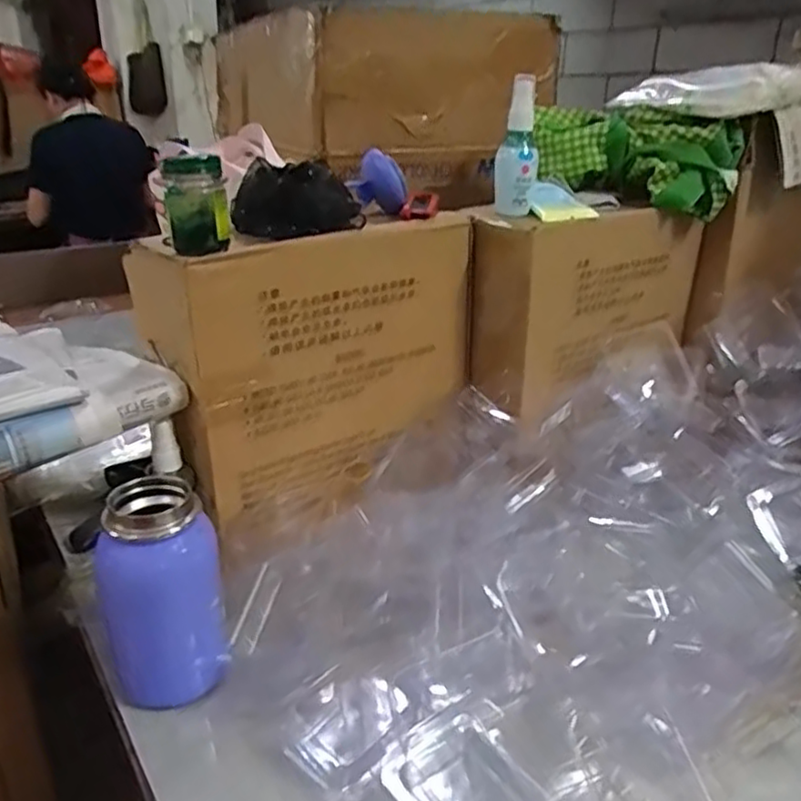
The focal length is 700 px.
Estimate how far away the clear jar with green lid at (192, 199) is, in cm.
50.2
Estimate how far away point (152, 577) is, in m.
0.425
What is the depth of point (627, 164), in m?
0.692
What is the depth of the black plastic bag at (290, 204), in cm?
58.1
